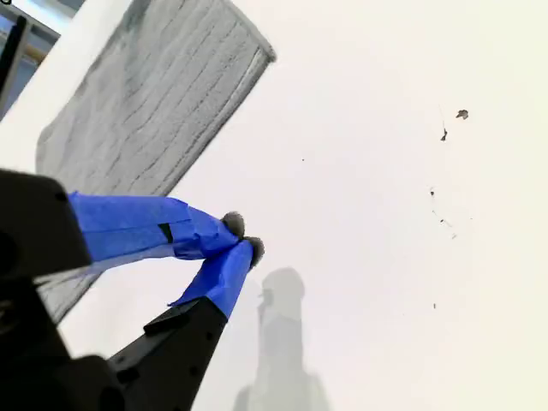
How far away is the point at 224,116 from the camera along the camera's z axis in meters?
0.233

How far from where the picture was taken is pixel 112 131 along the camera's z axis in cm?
35.6

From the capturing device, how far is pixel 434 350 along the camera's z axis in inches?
4.40

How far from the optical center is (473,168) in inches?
4.79

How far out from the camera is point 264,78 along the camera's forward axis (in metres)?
0.219

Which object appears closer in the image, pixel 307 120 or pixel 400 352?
pixel 400 352

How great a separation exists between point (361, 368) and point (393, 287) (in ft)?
0.091

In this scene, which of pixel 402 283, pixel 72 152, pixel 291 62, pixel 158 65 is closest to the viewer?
pixel 402 283

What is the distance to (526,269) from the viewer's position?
103mm

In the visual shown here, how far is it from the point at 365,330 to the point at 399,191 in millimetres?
49

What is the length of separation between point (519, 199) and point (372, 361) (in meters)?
0.065

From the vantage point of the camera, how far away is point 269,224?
17.5 cm

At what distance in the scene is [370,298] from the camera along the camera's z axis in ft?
0.428

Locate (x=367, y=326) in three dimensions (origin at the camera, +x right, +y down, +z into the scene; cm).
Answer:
(3.0, 4.0, 12.8)

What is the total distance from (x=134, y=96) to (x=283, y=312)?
0.275 meters

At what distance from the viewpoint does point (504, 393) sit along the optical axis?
9.7cm

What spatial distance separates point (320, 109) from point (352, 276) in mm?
81

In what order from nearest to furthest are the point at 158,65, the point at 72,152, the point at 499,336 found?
the point at 499,336 < the point at 158,65 < the point at 72,152

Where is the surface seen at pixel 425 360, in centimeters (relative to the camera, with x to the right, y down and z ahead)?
(4.3, 4.5, 11.2)

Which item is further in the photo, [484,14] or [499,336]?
[484,14]

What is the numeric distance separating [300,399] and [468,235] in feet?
0.259

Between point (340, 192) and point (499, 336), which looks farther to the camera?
point (340, 192)

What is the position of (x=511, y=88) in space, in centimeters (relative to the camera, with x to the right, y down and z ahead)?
(7.4, -3.7, 12.2)
